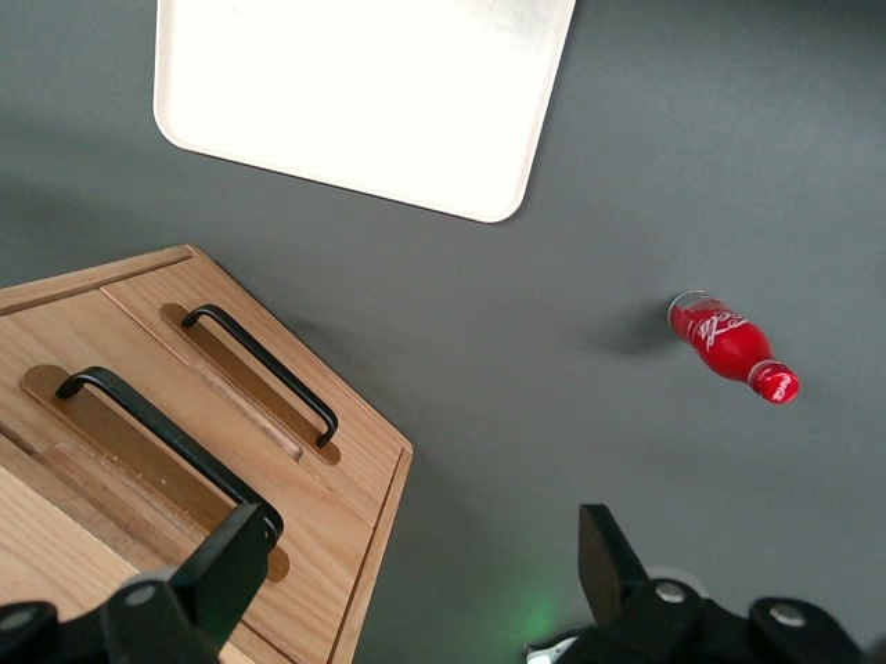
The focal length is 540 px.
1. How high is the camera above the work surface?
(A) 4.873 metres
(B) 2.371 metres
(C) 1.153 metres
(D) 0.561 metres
(D)
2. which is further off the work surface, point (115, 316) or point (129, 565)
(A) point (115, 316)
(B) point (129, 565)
(B)
